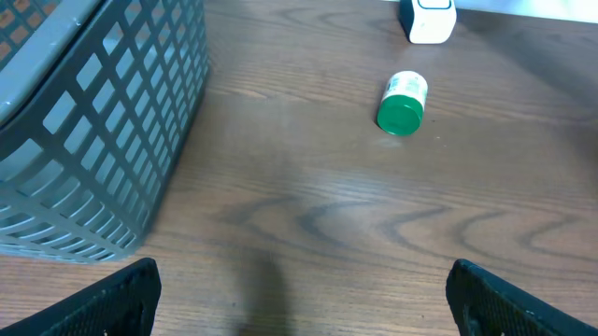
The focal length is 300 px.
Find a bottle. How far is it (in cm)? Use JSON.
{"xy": [404, 99], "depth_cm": 45.0}
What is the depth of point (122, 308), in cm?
8.2
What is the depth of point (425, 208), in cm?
43.4
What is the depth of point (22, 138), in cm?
15.2
